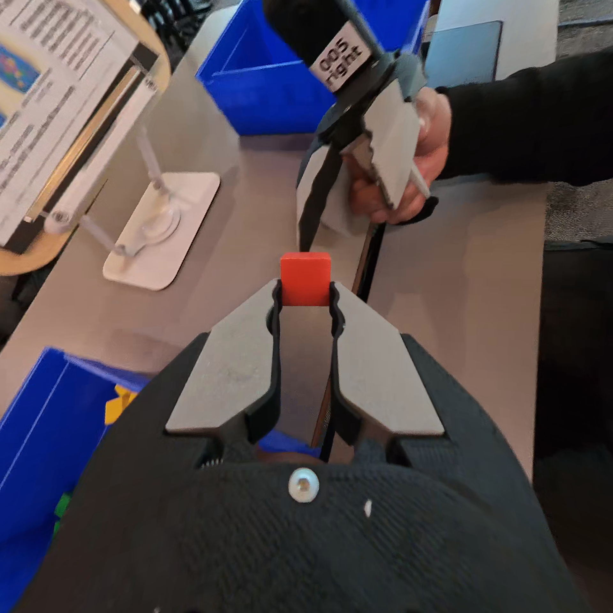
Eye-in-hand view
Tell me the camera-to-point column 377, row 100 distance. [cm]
16.6cm
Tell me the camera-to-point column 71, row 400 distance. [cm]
29.4cm
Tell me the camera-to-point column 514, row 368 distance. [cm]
23.2cm
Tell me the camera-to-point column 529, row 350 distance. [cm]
23.4cm
